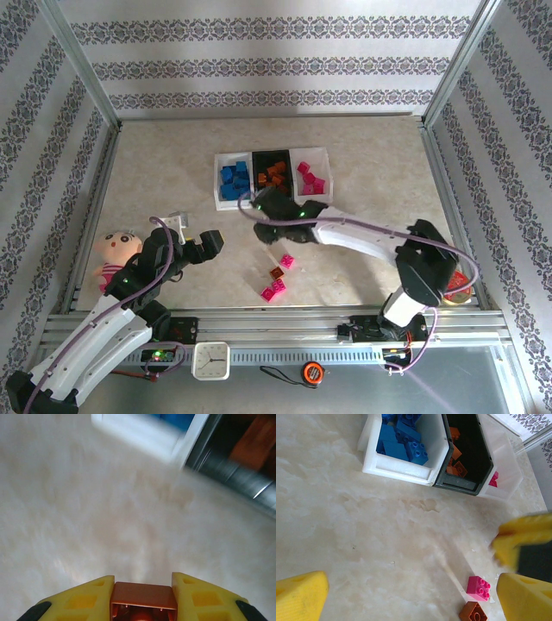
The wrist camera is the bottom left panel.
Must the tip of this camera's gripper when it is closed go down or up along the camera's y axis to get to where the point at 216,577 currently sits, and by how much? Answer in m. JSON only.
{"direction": "down", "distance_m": 0.029}

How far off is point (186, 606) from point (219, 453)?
0.147 metres

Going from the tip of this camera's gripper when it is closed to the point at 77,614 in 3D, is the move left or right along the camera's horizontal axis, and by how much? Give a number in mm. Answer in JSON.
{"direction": "left", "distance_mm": 21}

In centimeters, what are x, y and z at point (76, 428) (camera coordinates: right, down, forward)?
(-8.5, -12.3, 22.9)

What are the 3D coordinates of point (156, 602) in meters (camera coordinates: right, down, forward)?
(0.008, 0.036, 0.073)

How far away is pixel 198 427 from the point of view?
0.483ft

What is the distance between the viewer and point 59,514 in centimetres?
21.7

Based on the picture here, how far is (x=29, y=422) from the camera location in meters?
0.239

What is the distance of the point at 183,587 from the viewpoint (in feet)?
0.241

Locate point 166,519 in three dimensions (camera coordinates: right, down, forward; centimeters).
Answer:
(3.3, 0.1, 20.1)

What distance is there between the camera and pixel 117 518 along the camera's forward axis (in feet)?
0.681

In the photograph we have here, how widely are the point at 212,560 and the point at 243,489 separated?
0.268ft

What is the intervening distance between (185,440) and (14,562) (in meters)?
0.249

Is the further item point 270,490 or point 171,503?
point 171,503

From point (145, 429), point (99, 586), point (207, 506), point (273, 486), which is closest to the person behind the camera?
point (99, 586)

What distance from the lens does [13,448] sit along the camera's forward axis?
237 millimetres

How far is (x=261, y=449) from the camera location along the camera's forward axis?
167 millimetres

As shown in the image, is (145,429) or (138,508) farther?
(138,508)

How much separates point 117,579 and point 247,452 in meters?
0.172

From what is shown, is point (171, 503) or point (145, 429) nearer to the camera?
point (145, 429)

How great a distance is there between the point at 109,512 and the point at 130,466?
0.065 m

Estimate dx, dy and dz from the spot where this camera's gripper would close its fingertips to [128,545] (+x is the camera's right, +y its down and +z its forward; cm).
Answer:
(-1.3, -0.5, 10.9)

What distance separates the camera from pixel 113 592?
7.0cm

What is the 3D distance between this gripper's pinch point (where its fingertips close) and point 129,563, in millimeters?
108

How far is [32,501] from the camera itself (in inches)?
8.81

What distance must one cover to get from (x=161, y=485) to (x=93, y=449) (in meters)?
0.102

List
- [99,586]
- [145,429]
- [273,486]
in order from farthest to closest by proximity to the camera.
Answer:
1. [145,429]
2. [273,486]
3. [99,586]
